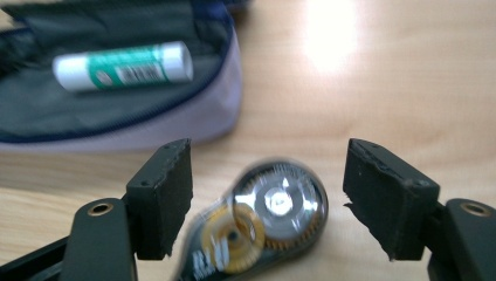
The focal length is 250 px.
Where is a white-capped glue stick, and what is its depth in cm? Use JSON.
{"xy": [156, 63], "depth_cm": 17.8}
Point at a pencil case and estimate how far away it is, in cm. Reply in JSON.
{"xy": [55, 120], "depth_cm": 17.5}
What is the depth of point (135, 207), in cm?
6.8
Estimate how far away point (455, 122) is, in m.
0.153
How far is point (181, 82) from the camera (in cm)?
19.1
